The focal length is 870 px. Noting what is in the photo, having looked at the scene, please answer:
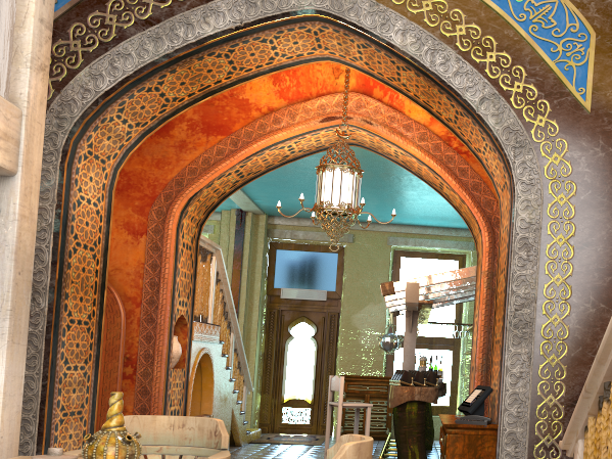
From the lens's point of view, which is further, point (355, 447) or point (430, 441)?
point (430, 441)

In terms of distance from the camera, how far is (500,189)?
26.8 ft

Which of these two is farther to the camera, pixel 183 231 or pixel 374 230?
pixel 374 230

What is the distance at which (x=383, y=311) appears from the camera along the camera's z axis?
18.2 meters

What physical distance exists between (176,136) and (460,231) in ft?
28.0

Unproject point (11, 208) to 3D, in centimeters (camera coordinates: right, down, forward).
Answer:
(-158, -9, 552)

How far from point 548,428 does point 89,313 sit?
4154 millimetres

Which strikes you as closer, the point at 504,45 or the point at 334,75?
the point at 504,45

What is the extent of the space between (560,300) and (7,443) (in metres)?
4.16

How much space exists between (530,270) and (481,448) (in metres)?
1.56

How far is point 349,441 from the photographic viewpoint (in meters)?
4.14

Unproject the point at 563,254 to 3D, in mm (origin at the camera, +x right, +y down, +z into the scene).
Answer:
(2130, 174, 7202)

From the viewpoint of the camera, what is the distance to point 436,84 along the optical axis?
766 centimetres

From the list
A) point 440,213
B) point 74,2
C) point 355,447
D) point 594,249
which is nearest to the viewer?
point 355,447

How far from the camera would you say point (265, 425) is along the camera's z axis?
18346 mm

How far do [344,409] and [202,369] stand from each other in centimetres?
519

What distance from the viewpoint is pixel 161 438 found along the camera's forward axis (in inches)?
201

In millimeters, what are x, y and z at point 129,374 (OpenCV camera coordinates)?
(-1954, 1685, 10725)

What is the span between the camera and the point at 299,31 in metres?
8.08

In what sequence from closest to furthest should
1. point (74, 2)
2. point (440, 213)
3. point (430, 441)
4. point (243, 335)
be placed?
point (74, 2)
point (430, 441)
point (440, 213)
point (243, 335)

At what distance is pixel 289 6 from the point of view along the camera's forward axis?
7672 mm

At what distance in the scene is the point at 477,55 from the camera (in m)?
7.55

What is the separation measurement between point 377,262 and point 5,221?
13.3 m
